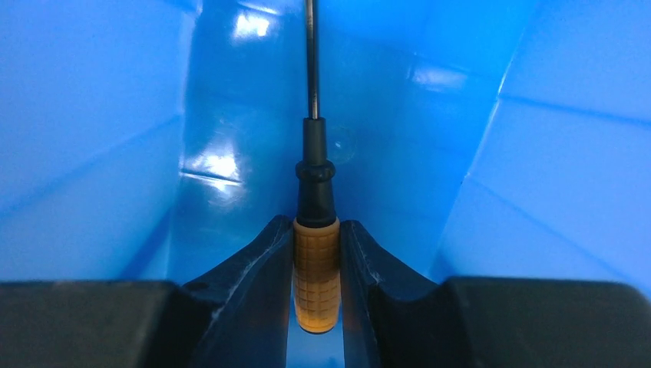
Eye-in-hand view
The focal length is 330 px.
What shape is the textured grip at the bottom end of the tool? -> It is roughly a cylinder with a rounded end.
What distance is the screwdriver at (315, 184) from the camera at, in cm? Digits only. -> 12.3
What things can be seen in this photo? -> A screwdriver, a blue plastic surface, black gripper fingers
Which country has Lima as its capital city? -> Peru
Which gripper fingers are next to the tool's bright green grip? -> The grip is orange, not green.
